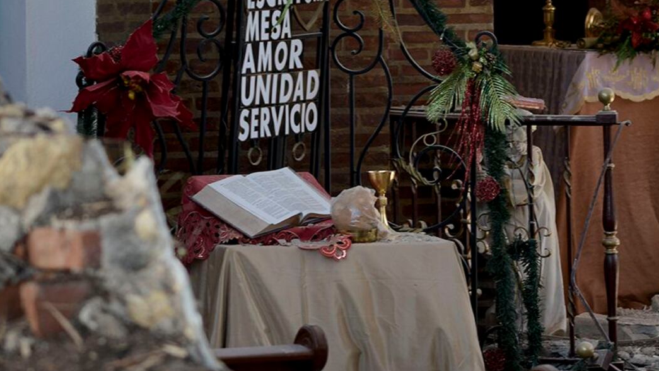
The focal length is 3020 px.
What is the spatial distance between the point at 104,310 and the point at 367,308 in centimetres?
618

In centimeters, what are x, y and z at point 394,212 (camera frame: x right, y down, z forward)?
(25, 10, 1163)

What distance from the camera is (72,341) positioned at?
114 inches

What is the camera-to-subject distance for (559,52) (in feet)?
43.5

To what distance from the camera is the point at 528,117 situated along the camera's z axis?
401 inches

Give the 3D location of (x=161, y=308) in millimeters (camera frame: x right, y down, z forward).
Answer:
(-160, 118, 2881)

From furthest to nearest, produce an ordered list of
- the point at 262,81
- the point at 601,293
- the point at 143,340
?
the point at 601,293 → the point at 262,81 → the point at 143,340

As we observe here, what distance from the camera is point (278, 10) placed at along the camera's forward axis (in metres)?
10.8

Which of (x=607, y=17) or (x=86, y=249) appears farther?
(x=607, y=17)

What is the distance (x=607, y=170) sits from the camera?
34.0 feet

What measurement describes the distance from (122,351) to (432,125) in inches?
357

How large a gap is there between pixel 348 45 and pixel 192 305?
895 cm

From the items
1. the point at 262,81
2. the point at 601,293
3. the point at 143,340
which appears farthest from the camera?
the point at 601,293

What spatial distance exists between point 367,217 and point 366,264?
139 millimetres

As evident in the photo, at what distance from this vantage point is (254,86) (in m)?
10.8

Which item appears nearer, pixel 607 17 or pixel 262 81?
pixel 262 81

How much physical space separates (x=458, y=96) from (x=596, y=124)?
48 cm

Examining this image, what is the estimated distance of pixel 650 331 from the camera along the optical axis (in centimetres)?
1191

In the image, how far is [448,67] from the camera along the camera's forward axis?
10.1 metres

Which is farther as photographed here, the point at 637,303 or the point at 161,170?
the point at 637,303

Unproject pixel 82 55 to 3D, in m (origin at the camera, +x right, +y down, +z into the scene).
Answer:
(-0.84, -0.44, 10.20)

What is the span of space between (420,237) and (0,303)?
6.54 metres

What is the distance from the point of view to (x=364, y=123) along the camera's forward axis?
1191 centimetres
